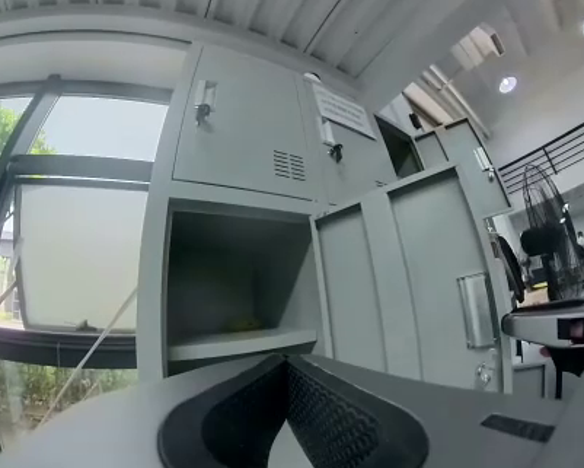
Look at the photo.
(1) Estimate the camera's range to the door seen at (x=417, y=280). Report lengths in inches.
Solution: 10.9 in
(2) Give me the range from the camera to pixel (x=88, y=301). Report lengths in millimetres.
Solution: 828 mm
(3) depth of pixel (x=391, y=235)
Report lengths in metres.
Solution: 0.305 m
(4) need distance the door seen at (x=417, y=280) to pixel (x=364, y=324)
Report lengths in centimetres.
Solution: 10.3 cm
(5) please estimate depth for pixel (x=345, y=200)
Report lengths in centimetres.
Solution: 47.4 cm
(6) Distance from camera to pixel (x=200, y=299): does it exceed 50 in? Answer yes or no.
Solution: no
